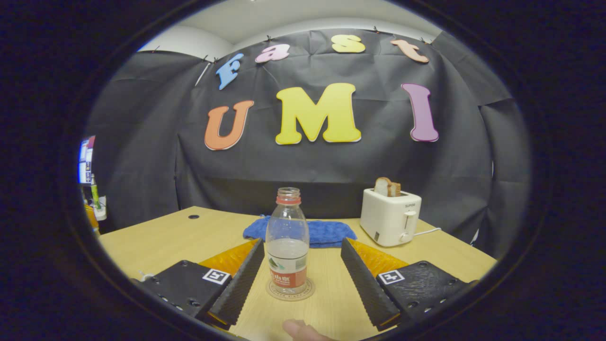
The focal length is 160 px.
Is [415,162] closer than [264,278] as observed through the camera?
No

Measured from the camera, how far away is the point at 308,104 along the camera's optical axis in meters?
0.61

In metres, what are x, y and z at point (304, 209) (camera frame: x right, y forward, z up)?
(0.004, 0.639, -0.169)

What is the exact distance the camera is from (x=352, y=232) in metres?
0.44

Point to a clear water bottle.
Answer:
[287, 242]

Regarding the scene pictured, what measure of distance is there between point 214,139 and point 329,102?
663 mm

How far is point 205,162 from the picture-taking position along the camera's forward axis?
76.2 centimetres

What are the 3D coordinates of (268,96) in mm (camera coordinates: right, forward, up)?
(-179, 669, 449)

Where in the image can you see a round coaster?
(290, 295)

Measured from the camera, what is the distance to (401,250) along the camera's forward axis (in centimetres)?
31.5

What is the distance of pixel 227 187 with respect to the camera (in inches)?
28.35

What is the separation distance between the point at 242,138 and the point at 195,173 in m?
0.43

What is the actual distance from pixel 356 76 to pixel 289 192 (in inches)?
28.03

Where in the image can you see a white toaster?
(390,217)

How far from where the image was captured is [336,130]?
1.908 ft

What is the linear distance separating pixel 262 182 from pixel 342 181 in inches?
13.69

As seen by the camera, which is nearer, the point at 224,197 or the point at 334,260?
the point at 334,260

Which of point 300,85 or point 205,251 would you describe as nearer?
point 205,251

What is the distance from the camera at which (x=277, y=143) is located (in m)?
0.65

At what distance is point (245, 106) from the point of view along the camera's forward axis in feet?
2.32
